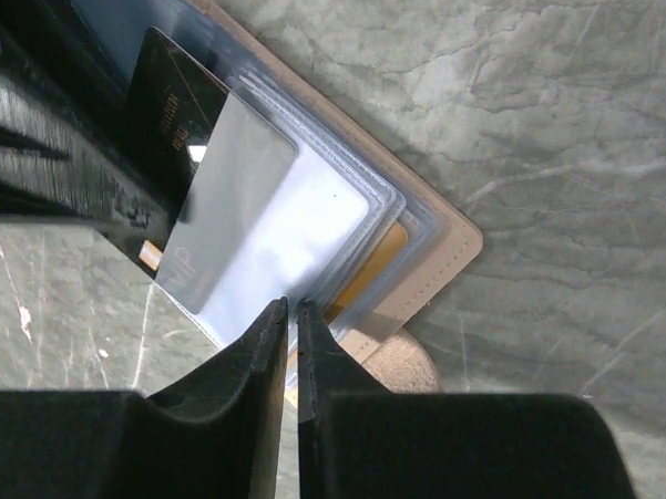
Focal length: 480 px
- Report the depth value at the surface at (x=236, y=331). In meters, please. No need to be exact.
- About 0.17 meters.
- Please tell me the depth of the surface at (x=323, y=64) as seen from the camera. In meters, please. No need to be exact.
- 0.13 meters or so.
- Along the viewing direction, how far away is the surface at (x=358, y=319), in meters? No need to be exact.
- Close to 0.15 meters.
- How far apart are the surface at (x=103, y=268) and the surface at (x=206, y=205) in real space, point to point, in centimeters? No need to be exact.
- approx 10 centimeters
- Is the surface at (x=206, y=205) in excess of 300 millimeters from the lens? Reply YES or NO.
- NO.
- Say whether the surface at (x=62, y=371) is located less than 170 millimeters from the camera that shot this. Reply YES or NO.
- NO.
